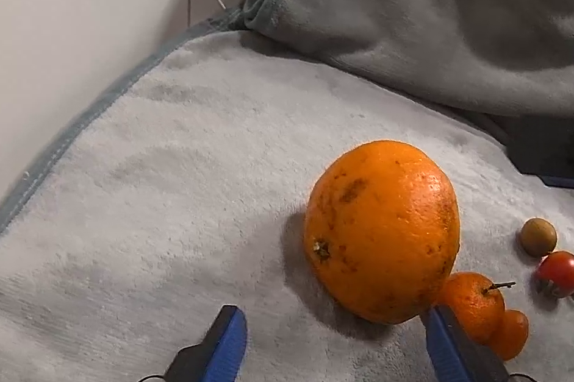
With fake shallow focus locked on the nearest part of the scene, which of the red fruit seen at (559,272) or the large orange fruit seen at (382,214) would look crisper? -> the large orange fruit
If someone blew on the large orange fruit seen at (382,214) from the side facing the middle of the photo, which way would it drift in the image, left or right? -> right
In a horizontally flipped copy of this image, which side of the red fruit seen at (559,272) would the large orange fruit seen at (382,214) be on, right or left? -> right
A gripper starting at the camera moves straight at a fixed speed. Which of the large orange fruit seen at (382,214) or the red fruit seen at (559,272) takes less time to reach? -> the large orange fruit
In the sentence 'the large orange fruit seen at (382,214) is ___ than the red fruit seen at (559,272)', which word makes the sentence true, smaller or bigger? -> bigger
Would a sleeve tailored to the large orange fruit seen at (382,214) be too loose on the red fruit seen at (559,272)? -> yes
